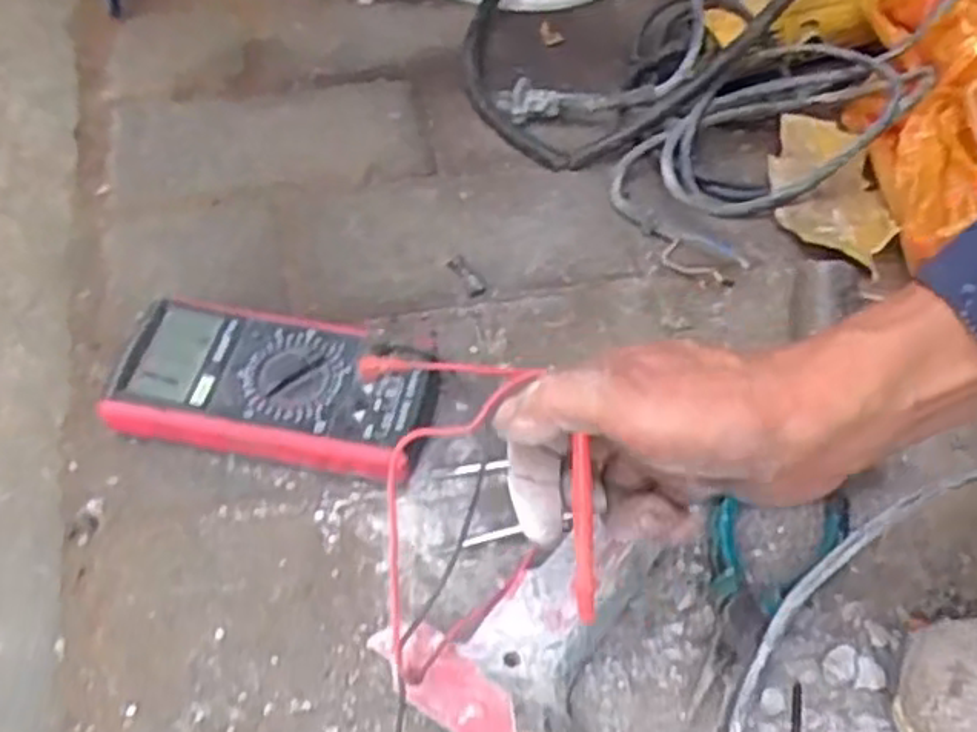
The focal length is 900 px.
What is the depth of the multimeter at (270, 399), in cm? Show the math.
Edges: (119, 361), (433, 417)
True size ≈ 18.5 cm
Size in the image = √((433 − 119)² + (417 − 361)²) = 319 px
Distance from the camera = focal length × true size ÷ size in the image = 900 × 18.5 ÷ 319 = 52.2 cm
